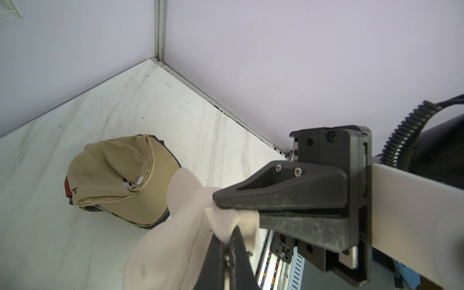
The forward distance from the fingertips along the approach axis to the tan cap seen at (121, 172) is 26.3cm.
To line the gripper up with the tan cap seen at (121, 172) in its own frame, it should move 26.1cm to the left and 15.2cm down.
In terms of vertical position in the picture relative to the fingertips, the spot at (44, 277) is further down.
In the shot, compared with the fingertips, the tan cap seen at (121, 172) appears higher.
